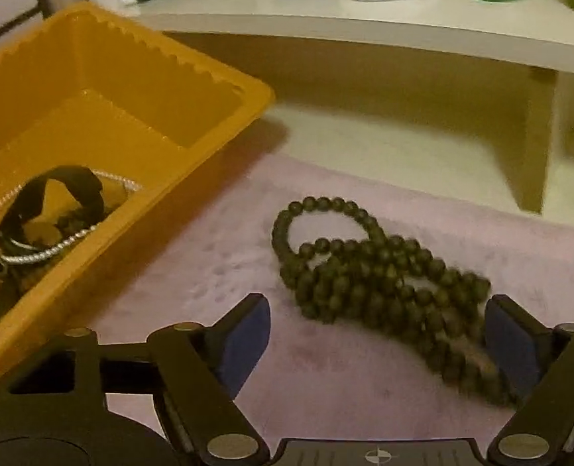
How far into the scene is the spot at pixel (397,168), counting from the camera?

11.3in.

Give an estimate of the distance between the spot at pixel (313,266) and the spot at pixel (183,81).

6.3in.

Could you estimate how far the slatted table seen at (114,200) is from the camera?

I don't see any slatted table in this image.

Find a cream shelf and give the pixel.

(445,32)

